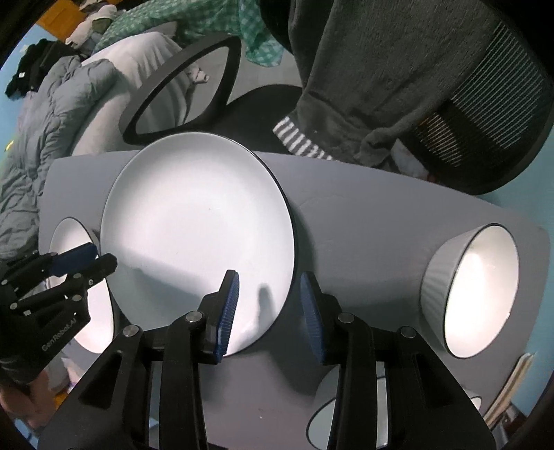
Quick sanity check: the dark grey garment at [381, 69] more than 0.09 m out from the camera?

yep

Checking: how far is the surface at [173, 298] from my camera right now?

roughly 0.145 m

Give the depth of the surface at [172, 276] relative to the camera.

roughly 0.151 m

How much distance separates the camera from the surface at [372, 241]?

roughly 0.156 m

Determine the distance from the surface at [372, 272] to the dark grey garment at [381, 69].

roughly 0.264 m

